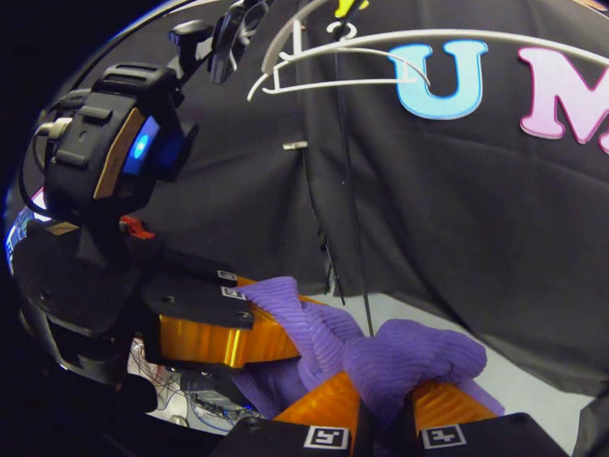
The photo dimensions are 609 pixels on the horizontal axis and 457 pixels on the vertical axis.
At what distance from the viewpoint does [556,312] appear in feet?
1.344

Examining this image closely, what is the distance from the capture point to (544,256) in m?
0.413

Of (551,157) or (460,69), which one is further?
(460,69)

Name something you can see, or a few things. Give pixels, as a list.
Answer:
- bare white plastic hangers (527, 41)

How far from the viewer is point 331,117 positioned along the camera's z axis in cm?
85.4

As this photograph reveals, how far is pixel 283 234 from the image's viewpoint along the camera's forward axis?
1.085 m

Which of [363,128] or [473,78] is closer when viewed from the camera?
[473,78]

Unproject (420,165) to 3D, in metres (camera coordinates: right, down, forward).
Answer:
(0.315, -0.210, 0.638)

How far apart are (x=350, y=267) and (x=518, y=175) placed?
79.1 centimetres

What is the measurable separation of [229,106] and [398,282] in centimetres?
106.3

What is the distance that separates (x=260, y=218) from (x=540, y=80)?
3.485 ft

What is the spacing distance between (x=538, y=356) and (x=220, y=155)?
4.916ft

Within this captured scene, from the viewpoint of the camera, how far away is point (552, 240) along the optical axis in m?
0.382

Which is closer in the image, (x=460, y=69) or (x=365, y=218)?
(x=460, y=69)

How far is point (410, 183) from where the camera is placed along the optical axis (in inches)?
27.39

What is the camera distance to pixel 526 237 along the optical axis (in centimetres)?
44.6

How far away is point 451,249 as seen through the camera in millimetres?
668

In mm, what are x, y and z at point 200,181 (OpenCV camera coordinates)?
(-445, -218, 982)
